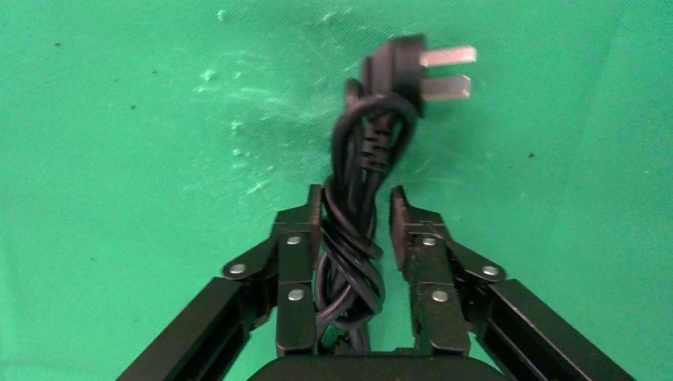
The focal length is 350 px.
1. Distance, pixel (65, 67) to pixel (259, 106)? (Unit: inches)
about 4.9 inches
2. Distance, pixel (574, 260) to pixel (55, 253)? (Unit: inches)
about 14.2 inches
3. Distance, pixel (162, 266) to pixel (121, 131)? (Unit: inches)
about 3.8 inches
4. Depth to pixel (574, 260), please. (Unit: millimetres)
about 221 millimetres
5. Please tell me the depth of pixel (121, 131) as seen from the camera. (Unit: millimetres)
about 222 millimetres
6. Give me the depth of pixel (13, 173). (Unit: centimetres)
about 23.5 centimetres
